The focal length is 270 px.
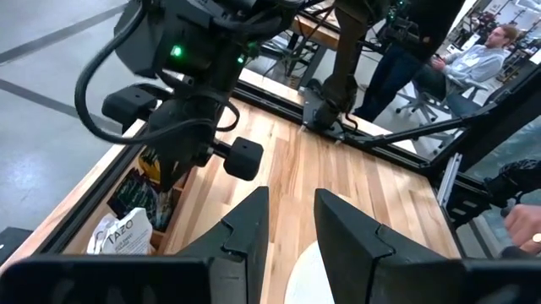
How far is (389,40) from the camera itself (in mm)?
1605

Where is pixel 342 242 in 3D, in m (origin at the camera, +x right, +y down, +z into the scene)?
(0.020, 0.025, 0.076)

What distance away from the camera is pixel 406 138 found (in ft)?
2.411

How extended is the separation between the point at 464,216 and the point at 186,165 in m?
0.916

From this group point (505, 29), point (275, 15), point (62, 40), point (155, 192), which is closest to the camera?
point (275, 15)

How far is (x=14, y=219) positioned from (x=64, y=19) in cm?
183.6

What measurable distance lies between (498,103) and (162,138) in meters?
0.748

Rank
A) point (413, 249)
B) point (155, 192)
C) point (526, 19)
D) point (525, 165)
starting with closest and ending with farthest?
point (413, 249)
point (155, 192)
point (525, 165)
point (526, 19)

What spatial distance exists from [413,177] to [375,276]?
0.824m

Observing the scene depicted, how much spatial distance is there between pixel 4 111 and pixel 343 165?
66.54 inches

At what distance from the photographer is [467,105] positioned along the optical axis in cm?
282.2

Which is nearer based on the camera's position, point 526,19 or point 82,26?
point 82,26

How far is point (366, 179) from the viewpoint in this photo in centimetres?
69.2

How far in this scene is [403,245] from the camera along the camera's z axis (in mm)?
63

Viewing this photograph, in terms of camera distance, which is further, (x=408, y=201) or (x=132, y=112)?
(x=408, y=201)

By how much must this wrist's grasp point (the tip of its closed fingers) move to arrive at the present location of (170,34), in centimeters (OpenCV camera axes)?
(-9.4, -11.7, 11.2)

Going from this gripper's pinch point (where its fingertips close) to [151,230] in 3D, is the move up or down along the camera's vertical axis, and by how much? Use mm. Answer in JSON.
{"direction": "down", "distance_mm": 73}

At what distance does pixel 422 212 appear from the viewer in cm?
68.3

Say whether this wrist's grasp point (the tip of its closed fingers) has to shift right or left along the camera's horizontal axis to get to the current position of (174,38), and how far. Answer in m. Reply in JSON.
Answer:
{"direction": "left", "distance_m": 0.092}

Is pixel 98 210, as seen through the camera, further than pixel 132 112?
Yes

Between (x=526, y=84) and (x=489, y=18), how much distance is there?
12.732 feet

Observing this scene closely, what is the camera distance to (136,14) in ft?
0.721

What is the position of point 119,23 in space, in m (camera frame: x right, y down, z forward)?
(-0.133, -0.114, 0.236)

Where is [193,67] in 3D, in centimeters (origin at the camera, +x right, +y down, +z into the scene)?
(-7.5, -8.3, 25.9)

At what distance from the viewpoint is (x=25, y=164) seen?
121.7 centimetres

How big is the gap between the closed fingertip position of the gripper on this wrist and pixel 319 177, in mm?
528

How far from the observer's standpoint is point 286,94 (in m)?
0.822
